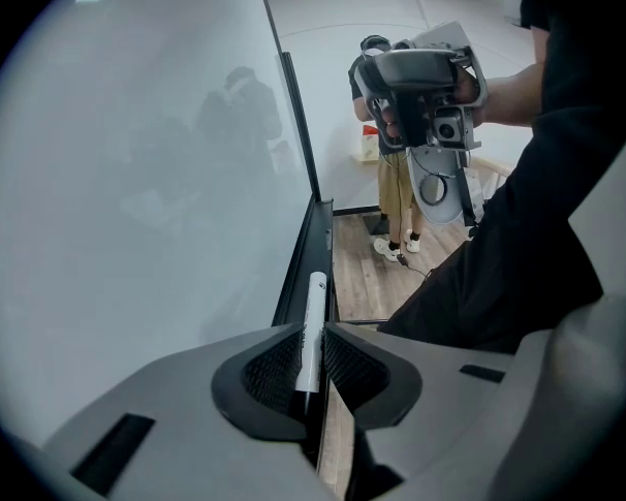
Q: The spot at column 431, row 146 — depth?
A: 5.3 in
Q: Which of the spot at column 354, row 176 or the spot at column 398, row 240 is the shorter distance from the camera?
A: the spot at column 398, row 240
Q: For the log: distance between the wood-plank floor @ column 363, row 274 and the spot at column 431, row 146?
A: 41.9 in
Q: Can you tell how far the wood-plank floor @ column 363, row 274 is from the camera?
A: 44.5 in
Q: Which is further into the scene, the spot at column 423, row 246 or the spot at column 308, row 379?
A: the spot at column 423, row 246
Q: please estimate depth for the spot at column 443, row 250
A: 44.8 in
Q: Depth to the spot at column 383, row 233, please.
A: 55.0 in
